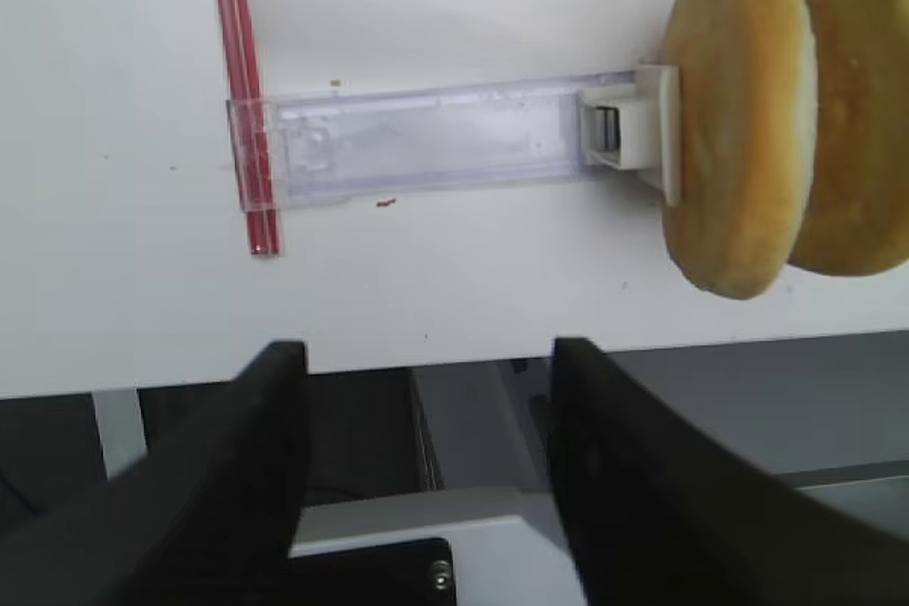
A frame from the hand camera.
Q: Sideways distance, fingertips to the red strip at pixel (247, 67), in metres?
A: I'd say 0.061 m to the left.
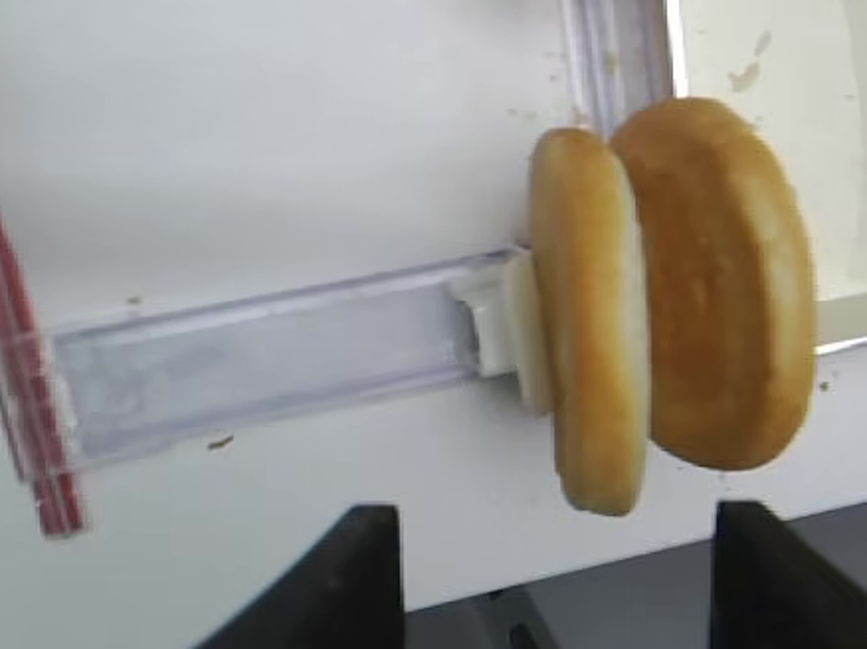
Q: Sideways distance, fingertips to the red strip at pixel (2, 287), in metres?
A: I'd say 0.145 m to the left.
